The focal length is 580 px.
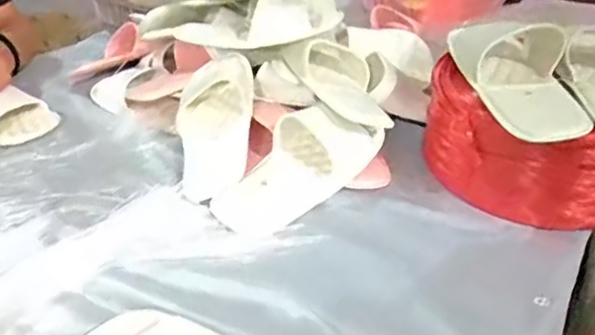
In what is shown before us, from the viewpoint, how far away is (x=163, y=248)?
23.59 inches

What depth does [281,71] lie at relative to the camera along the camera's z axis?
2.630 feet

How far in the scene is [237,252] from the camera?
23.64 inches

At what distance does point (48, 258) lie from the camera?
1.905 feet

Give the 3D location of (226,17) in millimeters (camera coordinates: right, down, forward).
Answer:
(-113, -238, 918)

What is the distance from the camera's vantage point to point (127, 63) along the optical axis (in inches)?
38.38

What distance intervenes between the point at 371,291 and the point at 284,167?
19.9 centimetres

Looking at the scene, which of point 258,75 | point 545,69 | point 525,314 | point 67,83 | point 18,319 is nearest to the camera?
point 18,319

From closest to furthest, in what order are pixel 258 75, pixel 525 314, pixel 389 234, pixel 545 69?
pixel 525 314, pixel 389 234, pixel 545 69, pixel 258 75

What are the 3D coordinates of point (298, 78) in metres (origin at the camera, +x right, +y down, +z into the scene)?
(0.002, -0.120, 0.780)

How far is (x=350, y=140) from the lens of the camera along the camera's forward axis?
71.0cm

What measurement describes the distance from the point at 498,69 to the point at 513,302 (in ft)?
0.919

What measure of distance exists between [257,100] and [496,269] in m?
0.396

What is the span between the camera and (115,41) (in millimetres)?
1014

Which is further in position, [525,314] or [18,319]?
[525,314]

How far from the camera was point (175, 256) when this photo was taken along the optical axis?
592mm

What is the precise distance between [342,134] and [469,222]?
183mm

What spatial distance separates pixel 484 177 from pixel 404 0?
2.201 feet

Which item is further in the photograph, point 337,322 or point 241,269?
point 241,269

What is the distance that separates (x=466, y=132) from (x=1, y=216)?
0.522m

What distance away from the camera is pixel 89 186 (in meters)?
0.694

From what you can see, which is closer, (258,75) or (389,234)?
(389,234)

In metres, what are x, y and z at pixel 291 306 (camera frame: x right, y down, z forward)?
(-0.006, 0.130, 0.543)
